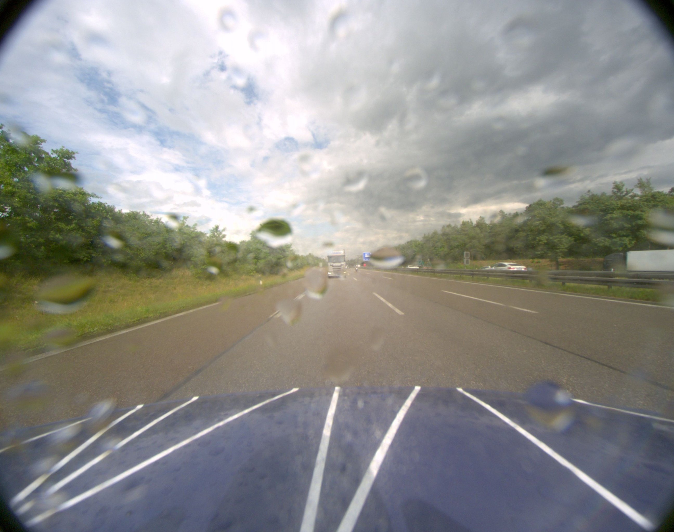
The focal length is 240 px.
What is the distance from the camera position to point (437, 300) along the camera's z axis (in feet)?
34.0

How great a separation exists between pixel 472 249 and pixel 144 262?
8401cm

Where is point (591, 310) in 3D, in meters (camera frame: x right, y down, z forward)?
(7.98, 1.31, 7.47)

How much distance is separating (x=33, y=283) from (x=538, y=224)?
224 feet

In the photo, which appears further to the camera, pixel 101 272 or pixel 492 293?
pixel 101 272

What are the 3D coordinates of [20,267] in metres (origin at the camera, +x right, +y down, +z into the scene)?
(-13.79, -0.03, 10.26)

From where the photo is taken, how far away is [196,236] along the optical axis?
2594 centimetres

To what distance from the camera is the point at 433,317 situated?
726 centimetres

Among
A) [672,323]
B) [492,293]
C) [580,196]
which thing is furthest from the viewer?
[580,196]

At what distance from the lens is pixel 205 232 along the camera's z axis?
26.4m

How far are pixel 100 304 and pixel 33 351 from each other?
8565 mm

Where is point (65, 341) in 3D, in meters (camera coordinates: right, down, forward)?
(-6.36, 1.71, 5.53)

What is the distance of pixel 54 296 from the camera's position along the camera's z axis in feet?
34.6

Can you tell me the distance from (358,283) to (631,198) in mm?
61061

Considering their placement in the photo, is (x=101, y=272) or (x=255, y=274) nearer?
(x=101, y=272)

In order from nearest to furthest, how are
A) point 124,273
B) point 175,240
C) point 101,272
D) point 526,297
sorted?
point 526,297 < point 101,272 < point 124,273 < point 175,240

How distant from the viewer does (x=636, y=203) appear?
126 feet

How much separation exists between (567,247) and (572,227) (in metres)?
4.48

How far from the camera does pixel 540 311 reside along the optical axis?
25.2 ft

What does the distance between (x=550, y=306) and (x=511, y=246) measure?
8400cm

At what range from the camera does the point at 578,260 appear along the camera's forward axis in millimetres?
54607

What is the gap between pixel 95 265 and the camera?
14.7 metres
